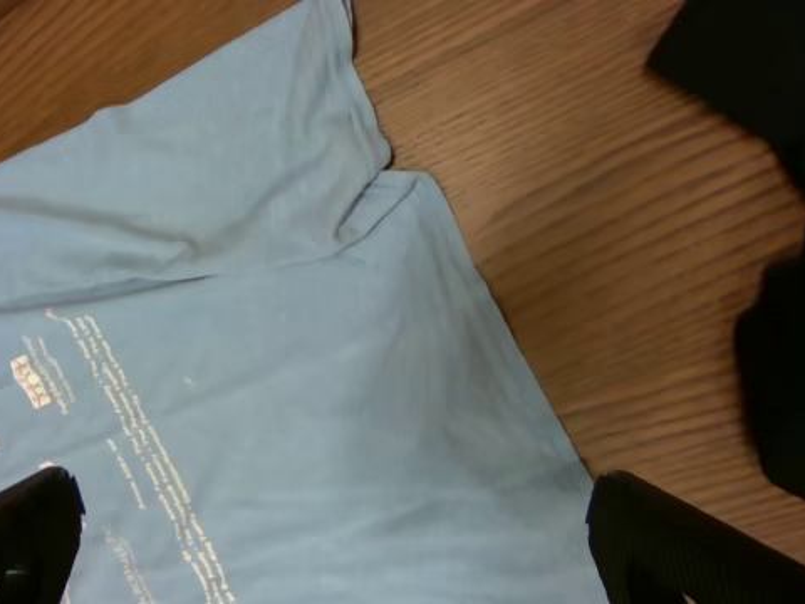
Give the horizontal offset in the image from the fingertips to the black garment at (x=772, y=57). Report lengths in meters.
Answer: right 0.200 m
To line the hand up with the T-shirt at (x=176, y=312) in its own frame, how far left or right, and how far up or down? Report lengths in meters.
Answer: left 0.105 m and down 0.086 m
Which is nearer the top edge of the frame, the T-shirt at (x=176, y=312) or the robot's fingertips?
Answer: the T-shirt at (x=176, y=312)
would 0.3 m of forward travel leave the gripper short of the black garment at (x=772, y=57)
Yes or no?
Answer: no
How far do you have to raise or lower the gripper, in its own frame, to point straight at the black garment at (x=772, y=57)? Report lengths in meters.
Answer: up 0.069 m
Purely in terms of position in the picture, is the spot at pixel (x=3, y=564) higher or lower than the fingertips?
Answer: lower
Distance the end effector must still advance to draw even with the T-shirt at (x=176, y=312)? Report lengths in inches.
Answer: 9.9 in
